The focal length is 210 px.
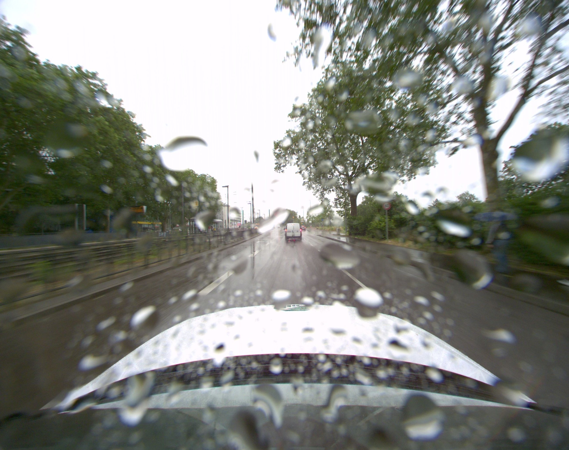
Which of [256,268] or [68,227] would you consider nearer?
[256,268]

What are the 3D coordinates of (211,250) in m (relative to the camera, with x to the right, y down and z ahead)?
(-4.44, 1.52, 12.22)

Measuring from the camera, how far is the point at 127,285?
550 centimetres

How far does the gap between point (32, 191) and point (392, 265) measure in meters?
53.0

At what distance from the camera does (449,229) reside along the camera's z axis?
32.9 ft

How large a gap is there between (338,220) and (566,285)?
4700 cm

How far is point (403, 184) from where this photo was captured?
50.3 ft

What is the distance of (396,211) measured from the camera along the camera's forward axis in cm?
2523

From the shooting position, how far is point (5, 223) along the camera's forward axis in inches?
1137

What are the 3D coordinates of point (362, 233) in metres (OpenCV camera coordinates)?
(7.61, 0.96, 21.74)

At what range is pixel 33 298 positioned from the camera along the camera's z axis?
4133 mm

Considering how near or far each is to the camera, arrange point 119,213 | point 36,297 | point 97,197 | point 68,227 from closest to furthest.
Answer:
point 36,297, point 68,227, point 97,197, point 119,213

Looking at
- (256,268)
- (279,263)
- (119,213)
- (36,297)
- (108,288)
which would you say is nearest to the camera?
(36,297)

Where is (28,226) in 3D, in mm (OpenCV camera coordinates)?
(-38802, 391, 31742)

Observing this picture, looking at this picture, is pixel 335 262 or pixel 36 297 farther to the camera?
pixel 335 262

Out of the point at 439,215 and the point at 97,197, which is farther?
the point at 97,197

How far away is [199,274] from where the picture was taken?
54.2ft

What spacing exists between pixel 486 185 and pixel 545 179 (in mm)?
34795

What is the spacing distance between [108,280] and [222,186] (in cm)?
1265

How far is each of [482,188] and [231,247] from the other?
1361 cm

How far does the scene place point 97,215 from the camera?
172ft

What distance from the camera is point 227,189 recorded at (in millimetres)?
17570

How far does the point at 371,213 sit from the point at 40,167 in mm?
45445
